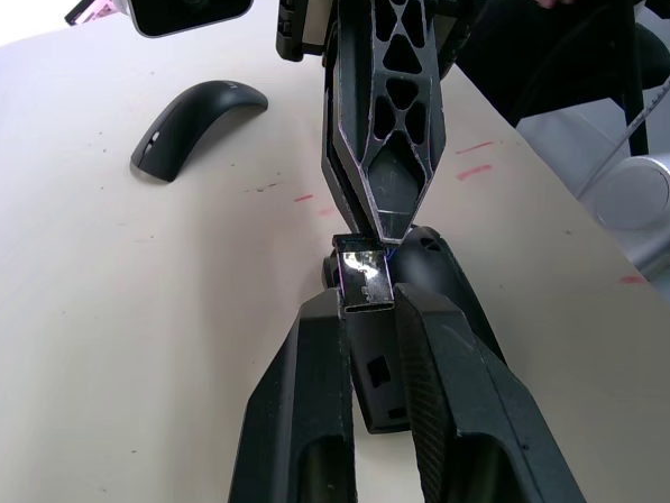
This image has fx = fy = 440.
### Distance from camera: which is greater, the receiver at column 365, row 277 or the spot at column 631, row 309?
The spot at column 631, row 309.

### Of the spot at column 253, row 249 and the spot at column 166, row 147, which is a longer way from the camera?
The spot at column 166, row 147.

### i need the depth for the spot at column 340, row 113
Approx. 11.1cm.

### Determine the distance from the receiver at column 365, row 277 to the spot at column 381, row 212.
Approx. 1.7cm.

### Please tell me the depth of the spot at column 381, row 212 as seen from the camera.
Approx. 10.9cm.

### What distance separates the spot at column 396, row 158 from the camera?
Approx. 11.3cm.

### What's the distance to the spot at column 338, row 136 from the camera position?
Approx. 11.2cm.

### How distant is the spot at column 340, row 113 from the spot at column 338, row 136?
Approx. 0.6cm.

